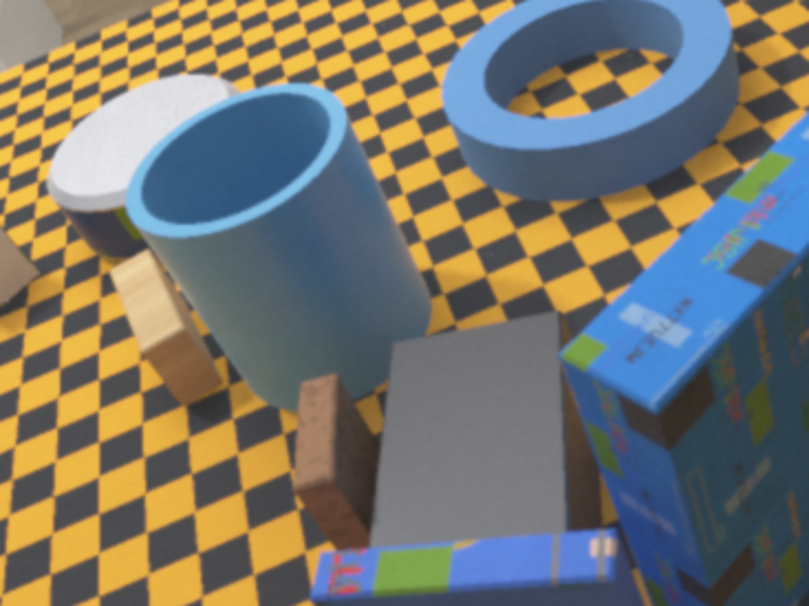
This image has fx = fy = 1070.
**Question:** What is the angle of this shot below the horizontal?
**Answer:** 40°.

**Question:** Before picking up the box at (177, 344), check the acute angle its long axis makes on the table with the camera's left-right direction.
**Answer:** 65°.

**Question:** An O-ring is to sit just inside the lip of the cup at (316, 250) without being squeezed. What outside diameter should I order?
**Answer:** 59 mm.

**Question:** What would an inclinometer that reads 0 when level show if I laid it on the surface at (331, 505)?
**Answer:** 90°.

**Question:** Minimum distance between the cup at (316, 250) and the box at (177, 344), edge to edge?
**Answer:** 7 mm.

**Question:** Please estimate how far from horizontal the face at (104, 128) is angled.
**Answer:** 0°.

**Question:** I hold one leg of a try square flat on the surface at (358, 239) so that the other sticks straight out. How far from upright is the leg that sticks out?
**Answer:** 90°.

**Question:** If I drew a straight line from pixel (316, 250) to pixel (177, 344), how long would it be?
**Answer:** 73 mm.

